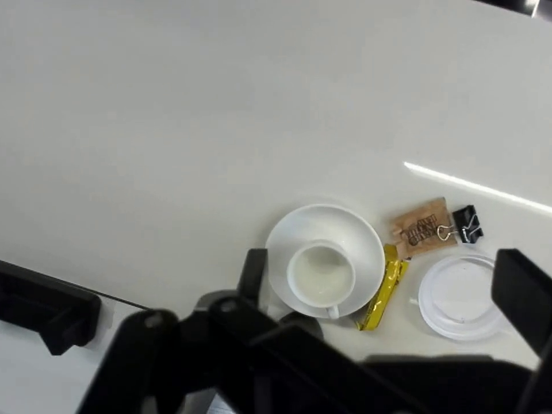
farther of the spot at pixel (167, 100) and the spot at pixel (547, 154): spot at pixel (167, 100)
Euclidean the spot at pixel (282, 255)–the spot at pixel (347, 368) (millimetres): 347
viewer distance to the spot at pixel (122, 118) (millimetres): 448
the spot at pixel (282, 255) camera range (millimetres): 430
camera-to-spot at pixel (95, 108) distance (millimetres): 452
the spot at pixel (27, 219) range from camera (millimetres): 497
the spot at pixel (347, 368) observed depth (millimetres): 83
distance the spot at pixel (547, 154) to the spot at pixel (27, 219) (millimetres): 549
